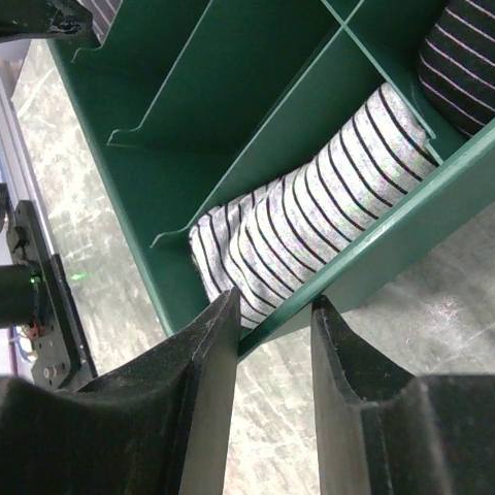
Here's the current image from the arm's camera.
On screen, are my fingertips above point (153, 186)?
No.
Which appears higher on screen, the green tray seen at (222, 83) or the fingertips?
The green tray seen at (222, 83) is higher in the camera image.
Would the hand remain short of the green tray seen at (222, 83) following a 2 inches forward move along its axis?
yes
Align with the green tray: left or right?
Hmm, left.
